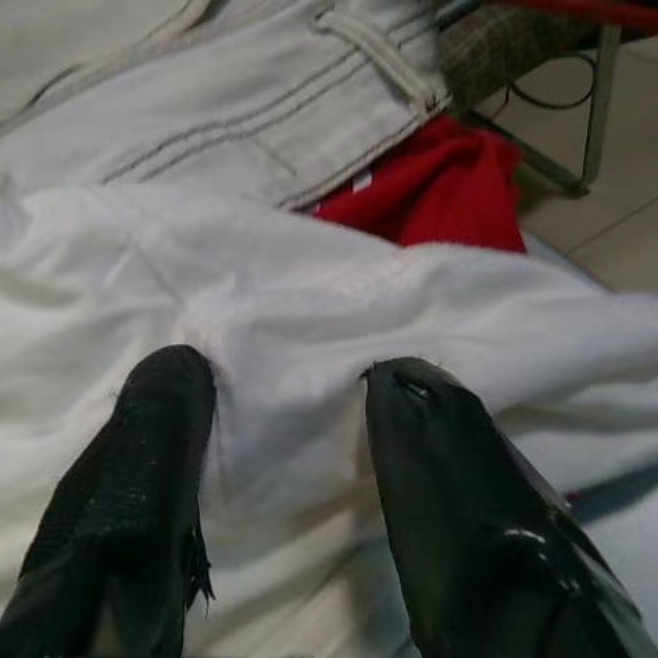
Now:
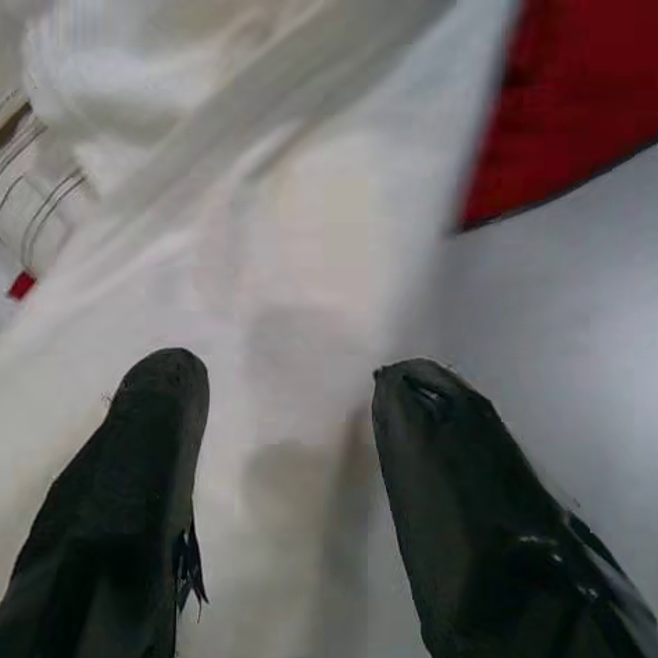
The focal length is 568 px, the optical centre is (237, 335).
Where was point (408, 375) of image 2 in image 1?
on the gripper
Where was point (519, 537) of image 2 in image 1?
on the gripper
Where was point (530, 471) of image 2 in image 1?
on the gripper
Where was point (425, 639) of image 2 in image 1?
on the gripper
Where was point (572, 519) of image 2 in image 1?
on the gripper
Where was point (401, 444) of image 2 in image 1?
on the gripper
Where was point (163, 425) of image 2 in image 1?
on the gripper
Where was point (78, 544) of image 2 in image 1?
on the gripper
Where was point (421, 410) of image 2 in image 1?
on the gripper
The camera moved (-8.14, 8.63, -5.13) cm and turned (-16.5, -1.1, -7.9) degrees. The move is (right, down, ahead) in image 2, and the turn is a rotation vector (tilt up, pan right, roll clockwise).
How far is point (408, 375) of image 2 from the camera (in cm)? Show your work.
Match in image 1: it moves with the camera, so can't triangulate
Depth by eye: about 8.8 cm
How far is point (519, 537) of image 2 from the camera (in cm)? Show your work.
Match in image 1: it moves with the camera, so can't triangulate
Depth by eye: about 6.0 cm
